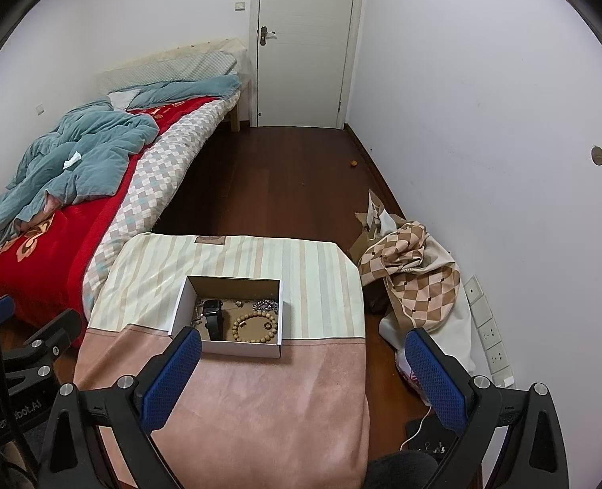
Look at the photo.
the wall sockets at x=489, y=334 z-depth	0.591 meters
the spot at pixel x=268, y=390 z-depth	0.346 meters
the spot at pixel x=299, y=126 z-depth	2.270 meters
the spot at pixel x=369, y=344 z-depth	0.850 meters
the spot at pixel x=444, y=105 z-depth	0.791 meters
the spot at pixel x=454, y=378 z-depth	0.067 meters
